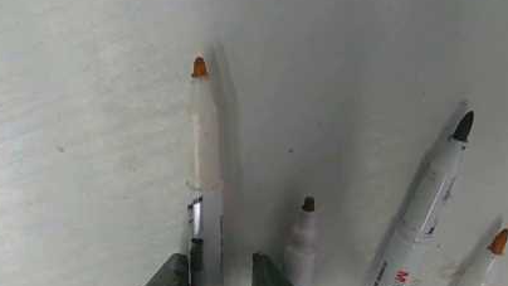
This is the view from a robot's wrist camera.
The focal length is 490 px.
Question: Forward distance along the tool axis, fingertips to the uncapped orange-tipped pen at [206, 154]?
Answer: about 0.6 inches

